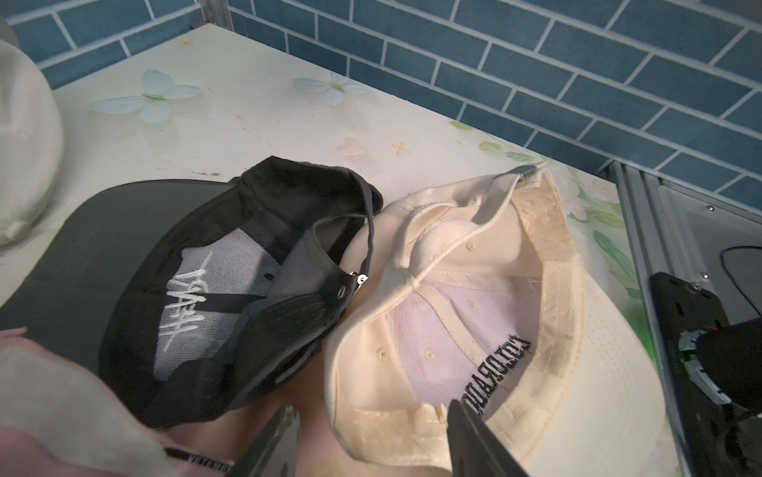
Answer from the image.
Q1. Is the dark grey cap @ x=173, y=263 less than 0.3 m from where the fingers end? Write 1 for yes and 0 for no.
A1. 1

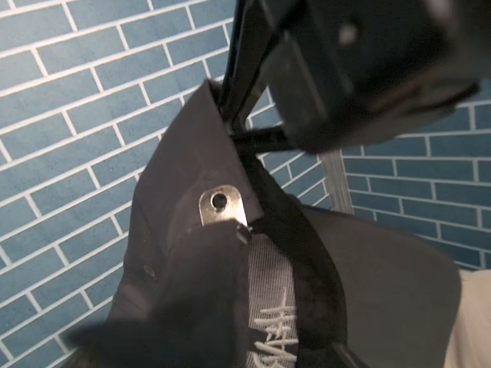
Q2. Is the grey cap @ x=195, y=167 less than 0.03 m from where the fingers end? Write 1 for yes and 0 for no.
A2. 0

